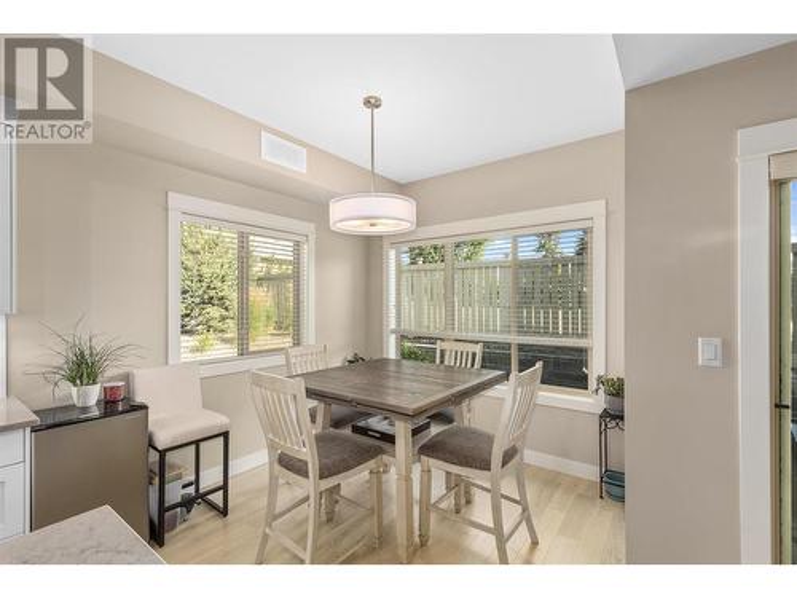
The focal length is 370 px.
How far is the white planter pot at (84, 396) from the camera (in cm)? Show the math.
Opposite edges: (71, 391), (100, 391)
Actual size ≈ 15.7 cm
Apparent size = 100 - 71 = 29 px
Distance = focal length * actual size / apparent size = 370 * 15.7 / 29 = 200.3 cm
